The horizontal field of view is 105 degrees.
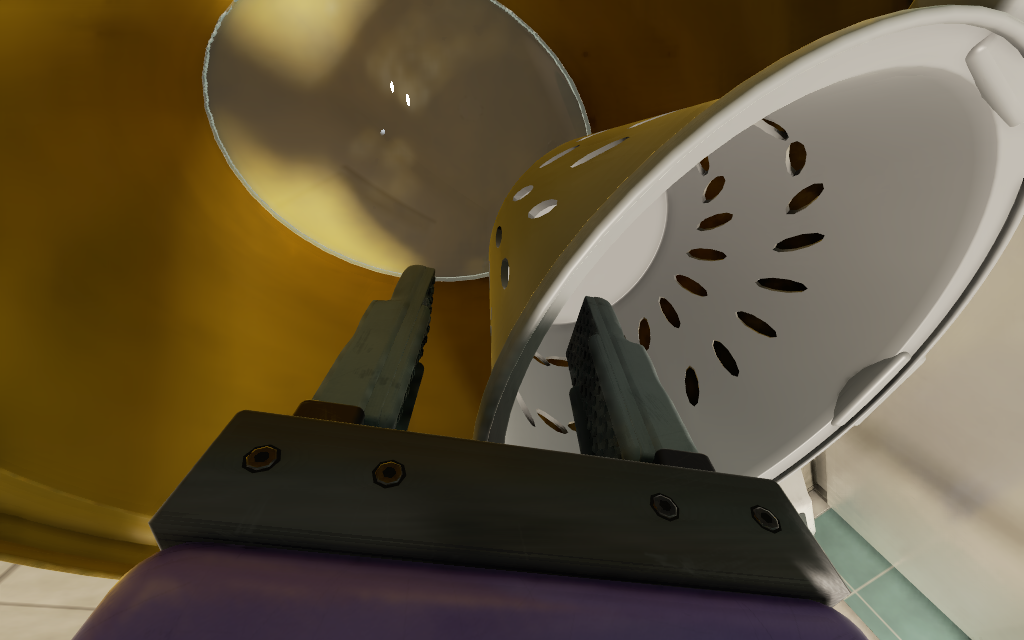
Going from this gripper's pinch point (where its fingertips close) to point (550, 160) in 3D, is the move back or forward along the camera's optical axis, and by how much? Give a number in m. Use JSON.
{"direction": "forward", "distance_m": 0.031}

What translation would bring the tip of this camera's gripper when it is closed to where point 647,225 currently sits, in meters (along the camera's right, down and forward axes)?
(0.091, -0.059, 0.103)

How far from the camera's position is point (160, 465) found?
13.4 cm

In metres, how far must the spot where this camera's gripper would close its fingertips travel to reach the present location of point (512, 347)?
0.066

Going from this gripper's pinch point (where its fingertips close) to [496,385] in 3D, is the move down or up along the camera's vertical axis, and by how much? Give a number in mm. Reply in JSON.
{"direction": "down", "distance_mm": 18}

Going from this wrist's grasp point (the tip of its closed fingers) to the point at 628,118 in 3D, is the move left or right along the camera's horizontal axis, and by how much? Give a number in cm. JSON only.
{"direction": "right", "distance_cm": 9.1}

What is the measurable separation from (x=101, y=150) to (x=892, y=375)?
0.364 m

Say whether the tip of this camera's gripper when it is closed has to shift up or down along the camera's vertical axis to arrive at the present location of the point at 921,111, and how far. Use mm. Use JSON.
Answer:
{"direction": "up", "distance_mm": 61}

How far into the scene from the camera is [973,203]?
0.466 ft

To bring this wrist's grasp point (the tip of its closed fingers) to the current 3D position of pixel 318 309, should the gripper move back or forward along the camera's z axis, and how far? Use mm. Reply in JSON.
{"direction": "forward", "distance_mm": 114}

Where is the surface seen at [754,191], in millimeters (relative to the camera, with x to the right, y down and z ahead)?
(124, -66, 202)

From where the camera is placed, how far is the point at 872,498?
953 millimetres

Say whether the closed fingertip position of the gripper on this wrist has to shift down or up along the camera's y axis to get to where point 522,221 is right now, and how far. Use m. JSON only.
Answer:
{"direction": "up", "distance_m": 0.036}

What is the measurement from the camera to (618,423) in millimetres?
95

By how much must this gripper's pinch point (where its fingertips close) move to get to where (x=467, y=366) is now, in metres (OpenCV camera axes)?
(-0.031, 0.038, 0.144)

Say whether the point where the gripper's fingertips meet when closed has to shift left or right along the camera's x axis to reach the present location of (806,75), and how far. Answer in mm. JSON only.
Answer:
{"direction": "right", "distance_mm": 62}

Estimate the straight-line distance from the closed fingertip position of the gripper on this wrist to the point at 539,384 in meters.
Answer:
0.084

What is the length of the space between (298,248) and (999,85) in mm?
354

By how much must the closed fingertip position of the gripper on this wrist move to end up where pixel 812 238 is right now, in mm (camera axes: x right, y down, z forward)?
(169, -42, 64)

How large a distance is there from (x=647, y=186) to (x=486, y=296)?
306mm
